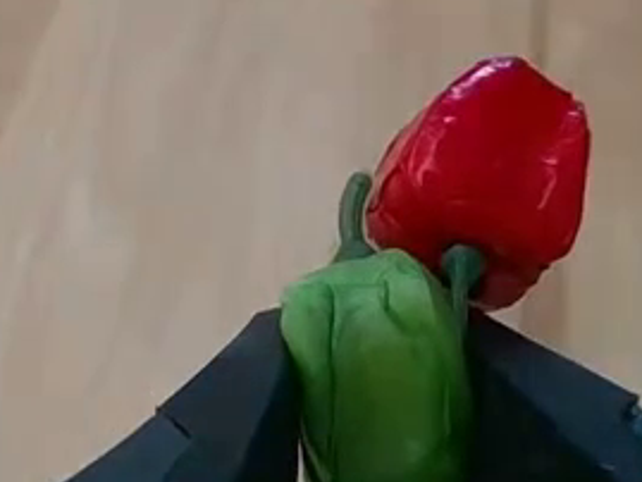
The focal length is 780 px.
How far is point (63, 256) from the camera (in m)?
0.188
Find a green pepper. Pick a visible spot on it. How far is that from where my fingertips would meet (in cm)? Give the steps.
Where the fingertips would meet: at (367, 358), depth: about 11.0 cm
Green pepper: at (371, 323), depth: about 8.8 cm
Ahead = object depth - fingertip depth = 8.8 - 11.0 = -2.2 cm
Right of the fingertips: about -0.1 cm
Down from the fingertips: about -0.8 cm
Total distance = sqrt(ahead^2 + right^2 + down^2) = sqrt((-2.2)^2 + (-0.1)^2 + (-0.8)^2) = 2.3 cm
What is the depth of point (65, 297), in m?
0.183
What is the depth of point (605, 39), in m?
0.217
